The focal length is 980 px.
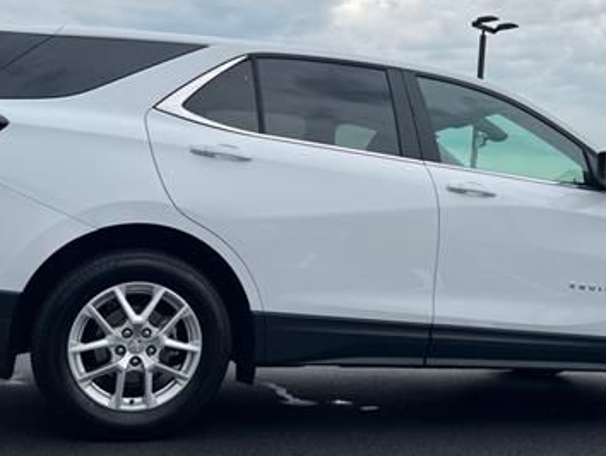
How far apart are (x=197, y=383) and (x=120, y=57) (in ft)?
5.14

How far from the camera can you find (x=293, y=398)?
18.7 feet

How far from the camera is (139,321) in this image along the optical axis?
14.4 feet

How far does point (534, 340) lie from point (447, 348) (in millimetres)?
488

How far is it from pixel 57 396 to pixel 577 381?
12.9 ft

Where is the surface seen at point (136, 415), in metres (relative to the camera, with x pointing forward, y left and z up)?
(4.43, 0.74, -0.84)

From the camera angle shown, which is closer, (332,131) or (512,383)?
(332,131)

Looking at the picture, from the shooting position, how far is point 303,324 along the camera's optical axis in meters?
4.57

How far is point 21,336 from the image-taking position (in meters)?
4.45

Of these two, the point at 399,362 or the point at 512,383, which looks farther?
the point at 512,383

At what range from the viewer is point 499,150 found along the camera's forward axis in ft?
16.7

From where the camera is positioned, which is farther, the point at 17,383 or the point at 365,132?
the point at 17,383

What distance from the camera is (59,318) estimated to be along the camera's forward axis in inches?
169

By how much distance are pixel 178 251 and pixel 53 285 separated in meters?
0.57

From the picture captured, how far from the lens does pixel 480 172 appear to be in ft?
16.2

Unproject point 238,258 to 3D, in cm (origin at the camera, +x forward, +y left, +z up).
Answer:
(451, 29, -14)

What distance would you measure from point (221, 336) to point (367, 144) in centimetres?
120

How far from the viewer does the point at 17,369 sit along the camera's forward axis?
6.48 m

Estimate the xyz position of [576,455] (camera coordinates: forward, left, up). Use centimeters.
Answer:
(459, -130, -108)

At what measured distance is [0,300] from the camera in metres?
4.28

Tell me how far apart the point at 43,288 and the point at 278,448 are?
1.29 metres
